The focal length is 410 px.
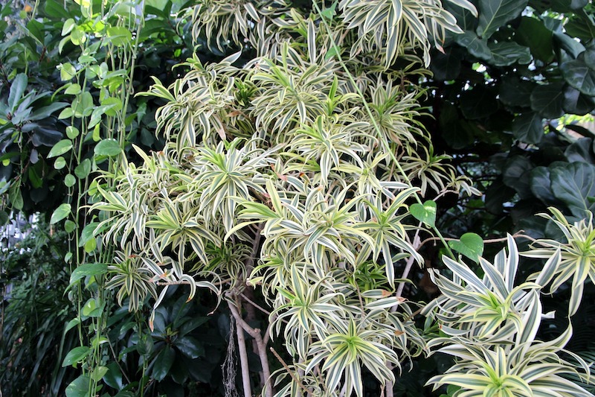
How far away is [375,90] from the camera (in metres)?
1.24

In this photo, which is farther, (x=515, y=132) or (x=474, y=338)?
(x=515, y=132)

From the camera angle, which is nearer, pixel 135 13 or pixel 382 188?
pixel 382 188

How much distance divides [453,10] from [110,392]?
1.82 metres

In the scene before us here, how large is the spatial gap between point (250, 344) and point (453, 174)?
3.31 feet

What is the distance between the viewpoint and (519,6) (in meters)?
1.19

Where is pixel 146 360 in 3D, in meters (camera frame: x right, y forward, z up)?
(-0.49, 1.33, -0.53)

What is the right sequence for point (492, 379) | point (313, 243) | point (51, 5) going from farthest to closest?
point (51, 5)
point (313, 243)
point (492, 379)

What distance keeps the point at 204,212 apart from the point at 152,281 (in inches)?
8.9

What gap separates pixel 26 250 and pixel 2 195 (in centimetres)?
82

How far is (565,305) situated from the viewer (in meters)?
1.20

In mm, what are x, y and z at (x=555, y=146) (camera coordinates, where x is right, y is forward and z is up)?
(961, 1517, 194)

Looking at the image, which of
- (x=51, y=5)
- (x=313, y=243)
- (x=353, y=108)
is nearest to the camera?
(x=313, y=243)

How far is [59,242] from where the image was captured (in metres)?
2.07

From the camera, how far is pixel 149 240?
3.45ft

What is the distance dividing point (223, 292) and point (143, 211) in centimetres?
31

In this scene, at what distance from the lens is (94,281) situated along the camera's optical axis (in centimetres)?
122

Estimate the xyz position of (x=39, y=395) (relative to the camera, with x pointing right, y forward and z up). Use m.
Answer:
(-1.12, 1.77, -0.85)

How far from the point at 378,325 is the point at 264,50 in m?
0.98

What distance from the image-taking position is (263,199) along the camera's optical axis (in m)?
1.11

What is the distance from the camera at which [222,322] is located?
1507 millimetres

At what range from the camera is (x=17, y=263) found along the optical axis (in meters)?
2.03

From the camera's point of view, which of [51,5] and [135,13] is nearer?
[135,13]
